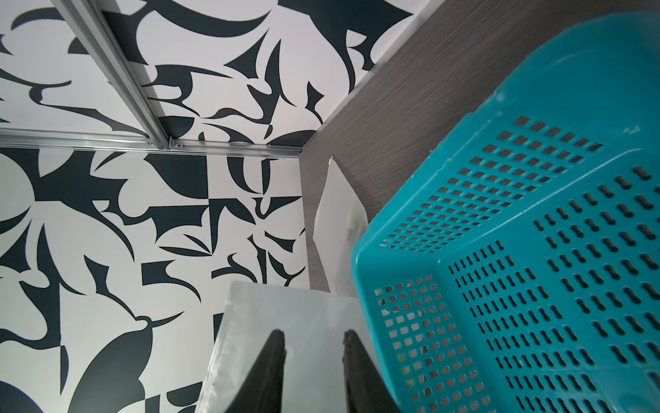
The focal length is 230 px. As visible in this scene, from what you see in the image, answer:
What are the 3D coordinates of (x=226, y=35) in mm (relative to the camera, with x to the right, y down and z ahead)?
(-134, -237, 341)

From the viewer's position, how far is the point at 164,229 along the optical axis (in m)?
0.66

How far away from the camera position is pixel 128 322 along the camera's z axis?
607 millimetres

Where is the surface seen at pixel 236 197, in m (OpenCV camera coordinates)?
(-0.261, -0.033, 0.743)

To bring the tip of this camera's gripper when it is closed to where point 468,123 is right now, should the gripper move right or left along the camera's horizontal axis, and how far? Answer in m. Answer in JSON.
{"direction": "right", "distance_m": 0.096}

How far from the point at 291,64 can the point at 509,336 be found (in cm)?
45.8

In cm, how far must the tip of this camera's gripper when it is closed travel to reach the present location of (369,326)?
18.2

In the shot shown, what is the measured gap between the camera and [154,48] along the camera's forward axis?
357 millimetres

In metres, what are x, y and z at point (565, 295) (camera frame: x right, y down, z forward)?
(0.198, 0.064, 0.183)

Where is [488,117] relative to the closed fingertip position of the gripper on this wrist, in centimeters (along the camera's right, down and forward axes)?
(10.1, -10.1, 4.2)

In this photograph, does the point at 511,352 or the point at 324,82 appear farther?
the point at 324,82

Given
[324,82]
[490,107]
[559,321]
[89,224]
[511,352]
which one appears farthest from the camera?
[89,224]

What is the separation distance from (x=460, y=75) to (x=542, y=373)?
278 millimetres

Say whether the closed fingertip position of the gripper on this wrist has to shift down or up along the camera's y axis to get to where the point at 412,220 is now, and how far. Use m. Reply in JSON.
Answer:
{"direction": "up", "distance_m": 0.039}

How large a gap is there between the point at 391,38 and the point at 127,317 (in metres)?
0.84

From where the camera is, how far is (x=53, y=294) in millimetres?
558

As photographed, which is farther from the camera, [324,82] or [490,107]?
[324,82]

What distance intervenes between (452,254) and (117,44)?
21.08 inches

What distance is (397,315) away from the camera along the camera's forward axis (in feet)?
0.85

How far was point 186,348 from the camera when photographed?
0.65 metres

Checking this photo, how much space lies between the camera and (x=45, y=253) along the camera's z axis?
0.56 metres

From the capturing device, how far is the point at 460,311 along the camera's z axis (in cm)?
26.6

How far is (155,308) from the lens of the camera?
24.89 inches

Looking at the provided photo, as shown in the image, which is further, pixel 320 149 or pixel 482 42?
pixel 320 149

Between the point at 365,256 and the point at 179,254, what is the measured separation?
23.98 inches

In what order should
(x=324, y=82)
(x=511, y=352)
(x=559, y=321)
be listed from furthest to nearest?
(x=324, y=82), (x=511, y=352), (x=559, y=321)

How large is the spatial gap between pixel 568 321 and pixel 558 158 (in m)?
0.12
